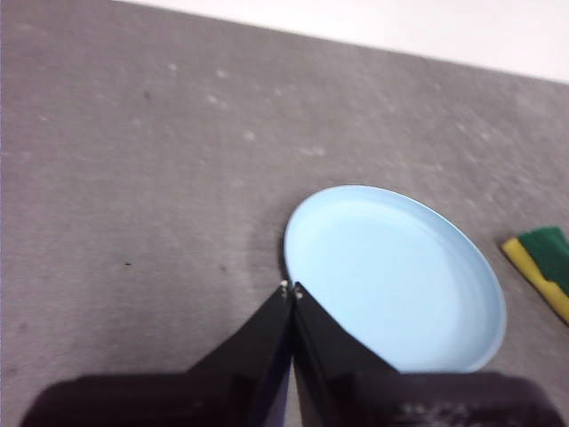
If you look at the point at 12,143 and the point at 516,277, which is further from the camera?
the point at 516,277

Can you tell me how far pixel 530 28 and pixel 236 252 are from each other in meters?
0.835

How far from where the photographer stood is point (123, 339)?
27.8 centimetres

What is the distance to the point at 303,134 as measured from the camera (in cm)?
51.8

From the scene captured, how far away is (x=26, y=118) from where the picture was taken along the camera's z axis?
40.3cm

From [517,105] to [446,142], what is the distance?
11.41 inches

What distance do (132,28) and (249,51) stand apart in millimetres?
174

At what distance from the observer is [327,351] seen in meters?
0.086

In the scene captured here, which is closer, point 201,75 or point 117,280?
point 117,280

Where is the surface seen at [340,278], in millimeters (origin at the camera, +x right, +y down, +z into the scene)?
(44, 58, 362)

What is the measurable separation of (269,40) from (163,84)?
0.842 feet

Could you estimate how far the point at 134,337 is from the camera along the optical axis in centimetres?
28.1

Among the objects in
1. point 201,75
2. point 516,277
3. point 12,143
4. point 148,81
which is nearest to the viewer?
point 12,143

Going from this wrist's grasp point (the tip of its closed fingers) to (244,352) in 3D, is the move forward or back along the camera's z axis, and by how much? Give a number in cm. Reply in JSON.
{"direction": "back", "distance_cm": 4.7}

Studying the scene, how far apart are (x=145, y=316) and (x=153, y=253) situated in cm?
5.7

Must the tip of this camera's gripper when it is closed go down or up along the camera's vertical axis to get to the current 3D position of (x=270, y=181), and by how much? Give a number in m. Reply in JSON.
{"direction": "up", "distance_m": 0.063}

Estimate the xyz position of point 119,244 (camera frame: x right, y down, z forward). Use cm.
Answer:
(-14.0, 2.4, 33.0)

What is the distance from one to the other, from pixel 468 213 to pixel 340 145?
0.584 ft

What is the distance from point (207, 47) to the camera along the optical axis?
0.613 meters

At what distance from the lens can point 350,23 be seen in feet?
2.479

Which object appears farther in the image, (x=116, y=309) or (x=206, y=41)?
(x=206, y=41)

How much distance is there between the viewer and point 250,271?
346mm

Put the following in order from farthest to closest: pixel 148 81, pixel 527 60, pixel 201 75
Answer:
pixel 527 60 → pixel 201 75 → pixel 148 81

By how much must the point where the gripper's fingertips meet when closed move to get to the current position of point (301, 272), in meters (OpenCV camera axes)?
(0.009, 0.025, 0.222)

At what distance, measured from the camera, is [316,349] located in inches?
3.42

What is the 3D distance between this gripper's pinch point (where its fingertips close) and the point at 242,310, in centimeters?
19.5

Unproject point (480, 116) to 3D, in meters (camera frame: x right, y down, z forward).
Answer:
(0.324, -0.167, 0.696)
